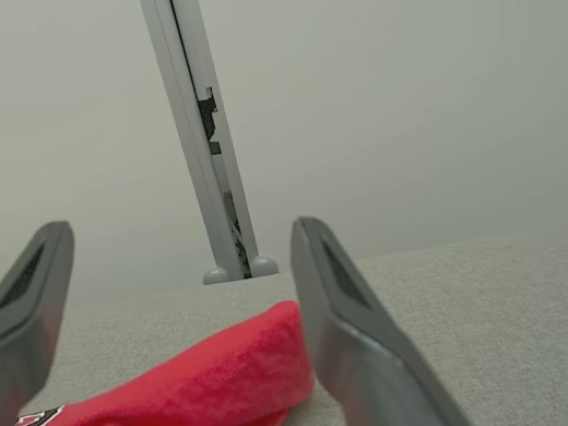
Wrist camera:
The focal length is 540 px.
nearest to cam (the spot at <336, 196>|the spot at <534, 328>) - The spot at <534, 328>
distance the spot at <336, 196> to the spot at <54, 82> - 419 millimeters
sensor-to-spot at <54, 82> distance - 679 millimeters
